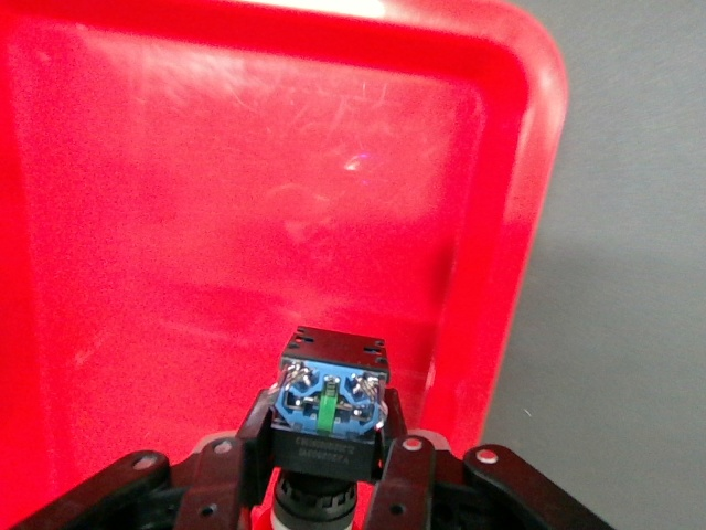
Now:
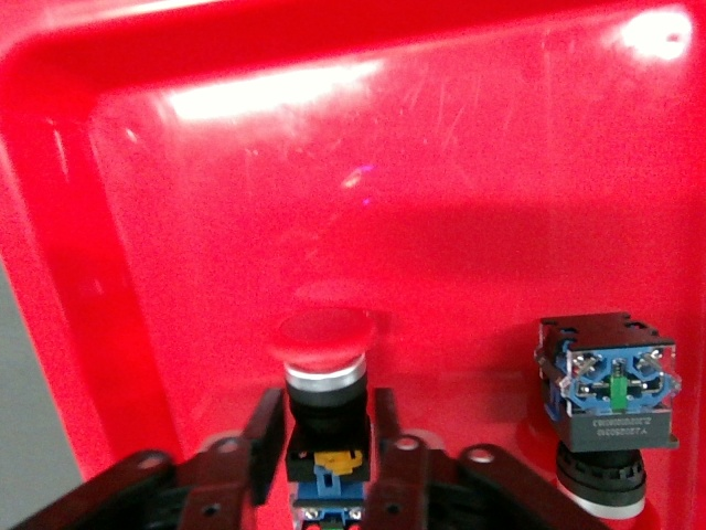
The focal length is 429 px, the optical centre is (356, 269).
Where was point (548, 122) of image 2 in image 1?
[360, 140]
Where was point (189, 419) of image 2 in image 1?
[49, 294]
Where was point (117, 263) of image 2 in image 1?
[14, 154]
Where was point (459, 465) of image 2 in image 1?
on the gripper
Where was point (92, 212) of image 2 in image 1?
out of view
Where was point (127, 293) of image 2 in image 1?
[18, 180]
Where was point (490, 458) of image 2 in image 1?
on the gripper
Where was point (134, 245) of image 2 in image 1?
[32, 144]
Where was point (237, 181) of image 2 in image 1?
[125, 118]
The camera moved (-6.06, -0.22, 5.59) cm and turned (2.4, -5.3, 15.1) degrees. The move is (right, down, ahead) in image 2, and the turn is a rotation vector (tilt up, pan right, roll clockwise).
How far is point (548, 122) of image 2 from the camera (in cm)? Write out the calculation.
Same point in image 1: (360, 140)
Lens distortion: small
Without the rotation = (360, 140) rotated by (-2.4, 5.3, -15.1) degrees = (368, 157)
Shift in x = 368 - 548 = -180 px
Pixels from centre = 368 - 356 = 12 px
Depth = (focal length * move right - pixels from centre * move ahead) / shift = (429 * (-6.06) - 12 * 5.59) / (-180) = (-2599.74 - 67.08) / (-180) = -2666.82 / (-180) = 14.8 cm
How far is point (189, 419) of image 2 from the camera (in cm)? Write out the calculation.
Same point in image 1: (49, 294)
Lens distortion: small
Without the rotation = (49, 294) rotated by (-2.4, 5.3, -15.1) degrees = (121, 380)
Shift in x = 121 - 189 = -68 px
Pixels from centre = 121 - 356 = -235 px
Depth = (focal length * move right - pixels from centre * move ahead) / shift = (429 * (-6.06) - (-235) * 5.59) / (-68) = (-2599.74 - (-1313.65)) / (-68) = -1286.09 / (-68) = 18.9 cm
